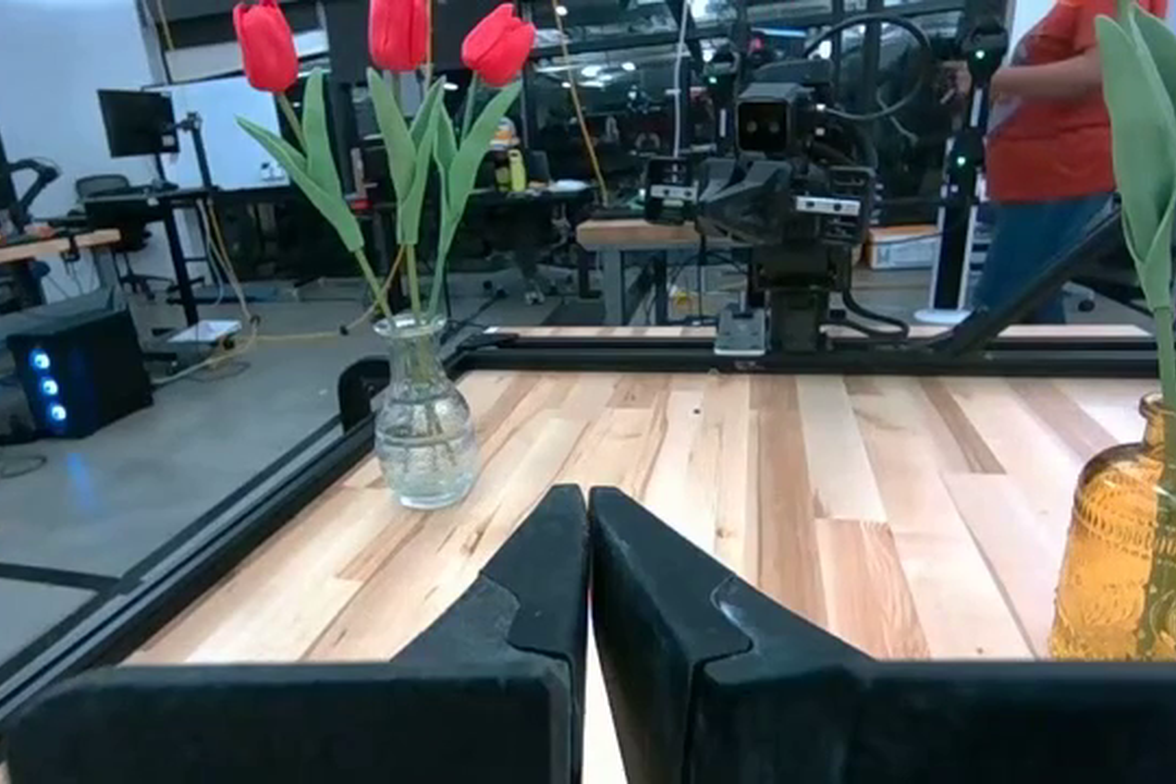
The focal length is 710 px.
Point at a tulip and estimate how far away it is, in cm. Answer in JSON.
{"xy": [262, 40], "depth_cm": 38.8}
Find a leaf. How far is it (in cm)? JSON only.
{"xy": [329, 205], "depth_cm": 43.8}
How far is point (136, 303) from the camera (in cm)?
504.0
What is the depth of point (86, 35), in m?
4.805
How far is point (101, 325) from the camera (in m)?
3.234
